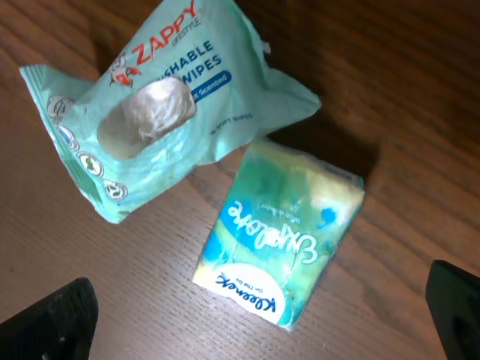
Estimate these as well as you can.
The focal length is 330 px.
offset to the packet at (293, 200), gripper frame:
1.7 cm to the right, 0.8 cm up, 4.4 cm forward
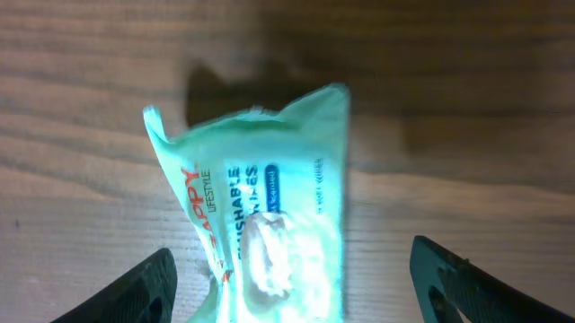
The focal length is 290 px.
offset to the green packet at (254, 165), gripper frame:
1.1 cm to the left, 2.4 cm up, 2.6 cm forward
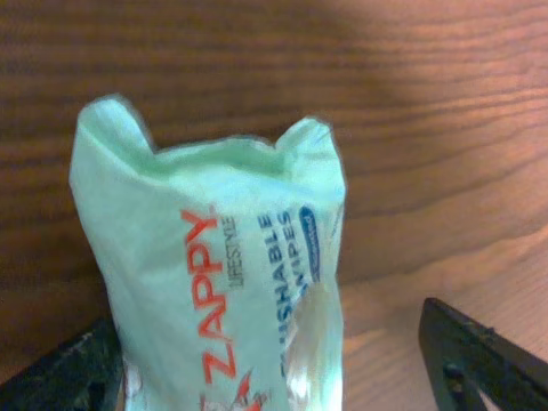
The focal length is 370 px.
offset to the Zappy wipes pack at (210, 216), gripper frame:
0.9 cm to the left, 3.9 cm up, 0.7 cm back
